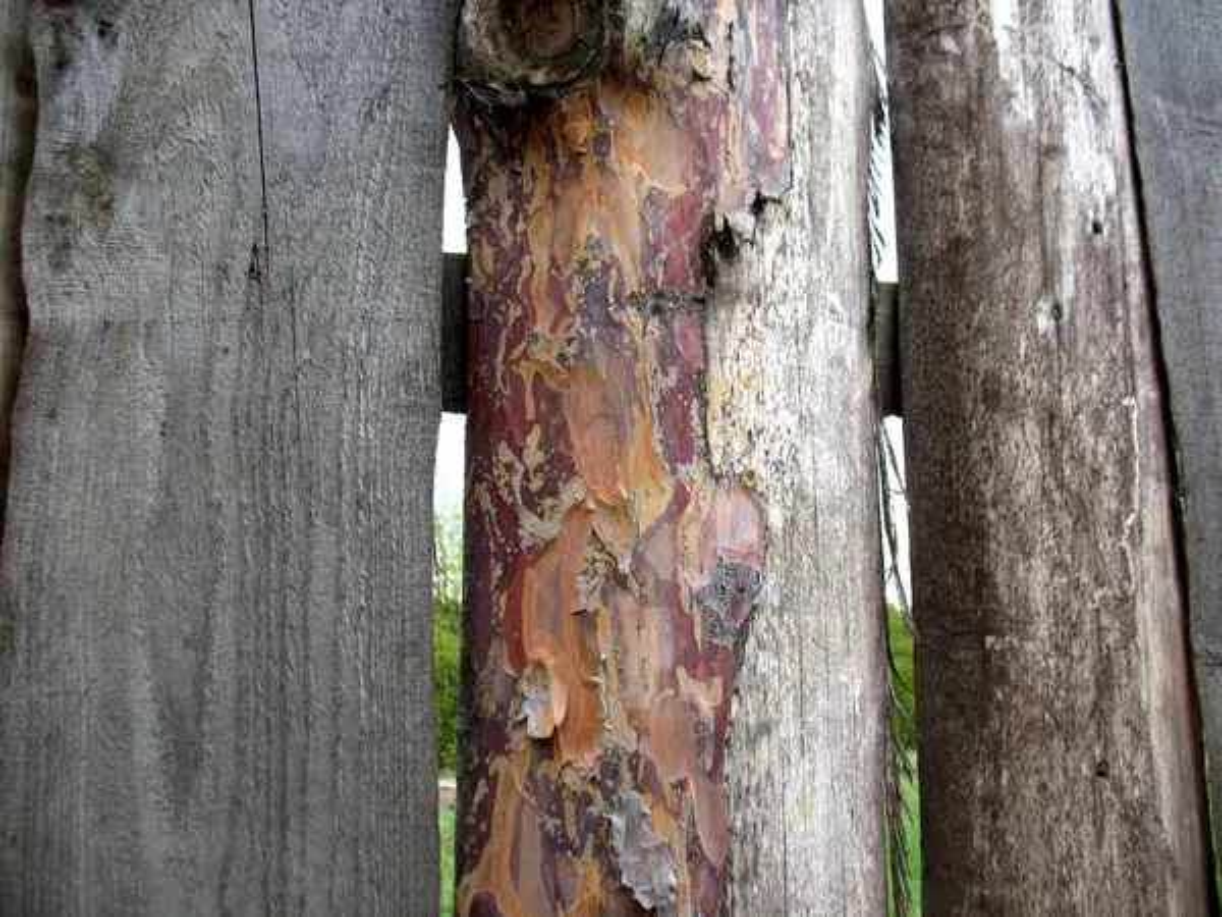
Prompt: I'd like the distance from the camera to the gray wooden plank at <455, 335>.
Response: Around 64.7 centimetres

Prompt: The gray wooden plank at <455, 335> from the weathered wooden plank at <886, 347>, distance?
Response: Around 16.3 centimetres

